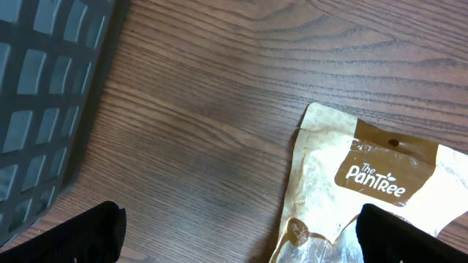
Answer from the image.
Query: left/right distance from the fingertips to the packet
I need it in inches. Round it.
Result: Estimate: 4in right.
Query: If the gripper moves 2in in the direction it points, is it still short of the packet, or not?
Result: Yes
